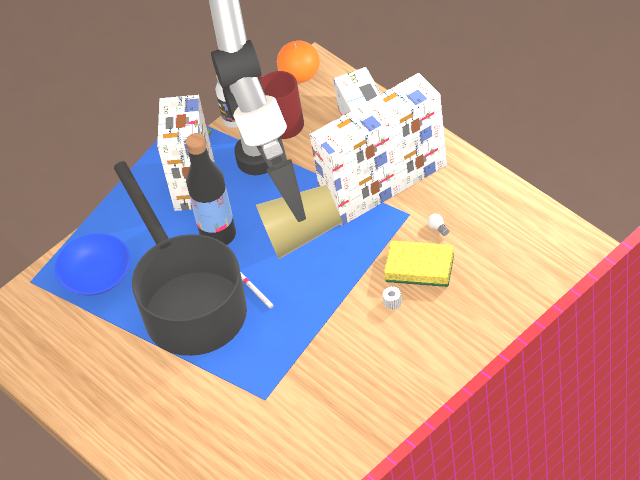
Please tell me the depth of point column 118, row 427 as seen from the camera. Tell me briefly.
Answer: About 3.05m from the camera.
Estimate depth: the pot located at column 185, row 285. Tell me briefly.
Answer: Roughly 3.20m.
Which has the larger distance to the camera, the sponge located at column 419, row 263 or point column 630, row 99? Tell me briefly.
Answer: Point column 630, row 99 is more distant.
From where this photo was taken, how far away is the bottle located at column 208, row 193? Tell me briefly.
Answer: The depth is 3.14m.
distance from camera to the bulb located at column 437, row 224? Tell me briefly.
Answer: Around 3.20m.
What's the camera depth reading for point column 445, row 164? Tell me briefly.
Answer: Roughly 3.30m.
how far is it the bottle located at column 208, row 193 to the pot located at column 185, row 285
Tell me briefly.
Answer: They're about 0.16m apart.
Is it the case that point column 632, row 126 lies farther from the camera than point column 176, row 246? Return a boolean.
Answer: True
